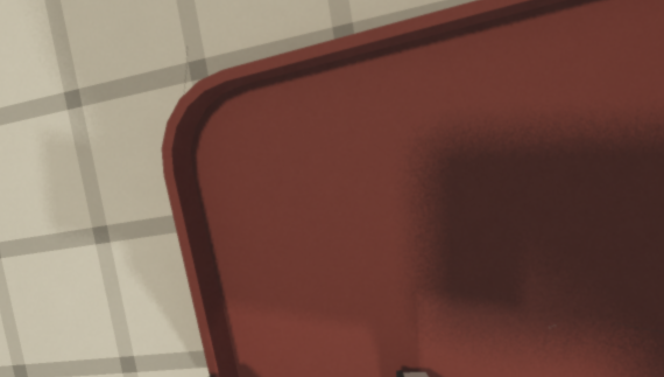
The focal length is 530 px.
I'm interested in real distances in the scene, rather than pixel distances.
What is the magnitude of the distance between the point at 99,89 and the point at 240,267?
0.059 metres

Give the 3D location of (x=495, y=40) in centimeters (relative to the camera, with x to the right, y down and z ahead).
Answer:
(3.3, -3.0, 11.2)

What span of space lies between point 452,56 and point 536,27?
0.017 m

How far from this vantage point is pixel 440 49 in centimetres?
11.4

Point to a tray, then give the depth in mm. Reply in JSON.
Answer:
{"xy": [506, 228], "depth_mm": 115}

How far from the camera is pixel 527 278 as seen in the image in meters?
0.115

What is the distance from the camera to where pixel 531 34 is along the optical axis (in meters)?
0.111

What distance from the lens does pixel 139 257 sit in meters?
0.135

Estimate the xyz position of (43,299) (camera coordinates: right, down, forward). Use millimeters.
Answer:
(-81, 31, 142)

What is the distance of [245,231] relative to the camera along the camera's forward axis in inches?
4.95

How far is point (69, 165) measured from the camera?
0.446ft

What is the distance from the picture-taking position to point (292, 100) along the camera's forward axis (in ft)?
0.395

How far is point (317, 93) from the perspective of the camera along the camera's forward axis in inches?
4.70
